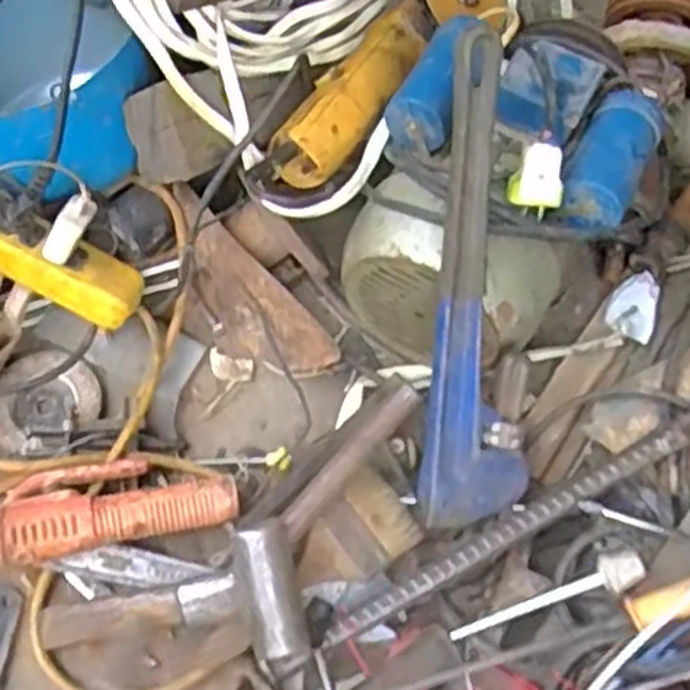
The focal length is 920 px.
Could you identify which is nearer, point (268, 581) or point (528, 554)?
point (268, 581)

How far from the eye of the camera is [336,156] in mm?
778

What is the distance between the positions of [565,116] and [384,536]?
361mm

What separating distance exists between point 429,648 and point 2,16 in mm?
677

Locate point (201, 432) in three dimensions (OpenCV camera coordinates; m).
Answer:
(-0.127, 0.076, 0.811)

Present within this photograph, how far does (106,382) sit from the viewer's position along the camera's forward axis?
0.809 meters

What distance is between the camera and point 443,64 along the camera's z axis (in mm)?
725

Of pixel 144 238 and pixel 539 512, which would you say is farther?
pixel 144 238

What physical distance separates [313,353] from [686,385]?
1.016 ft

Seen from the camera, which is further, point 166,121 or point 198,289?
point 198,289

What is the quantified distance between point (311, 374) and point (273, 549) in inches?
8.12

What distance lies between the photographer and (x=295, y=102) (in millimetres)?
810

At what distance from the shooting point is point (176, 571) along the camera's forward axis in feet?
2.398

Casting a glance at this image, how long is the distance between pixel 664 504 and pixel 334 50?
18.97 inches

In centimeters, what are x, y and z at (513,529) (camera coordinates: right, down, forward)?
(12.7, 13.9, 72.5)

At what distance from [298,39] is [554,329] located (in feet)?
1.192

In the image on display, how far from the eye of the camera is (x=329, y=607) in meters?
0.736

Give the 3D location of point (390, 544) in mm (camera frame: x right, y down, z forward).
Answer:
(34, 153, 736)

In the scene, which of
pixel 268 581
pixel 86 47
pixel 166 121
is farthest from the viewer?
pixel 86 47

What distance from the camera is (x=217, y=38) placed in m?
0.749

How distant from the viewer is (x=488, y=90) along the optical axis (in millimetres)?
648

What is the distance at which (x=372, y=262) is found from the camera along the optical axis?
73.1cm

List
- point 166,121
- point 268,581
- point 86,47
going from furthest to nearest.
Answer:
point 86,47
point 166,121
point 268,581
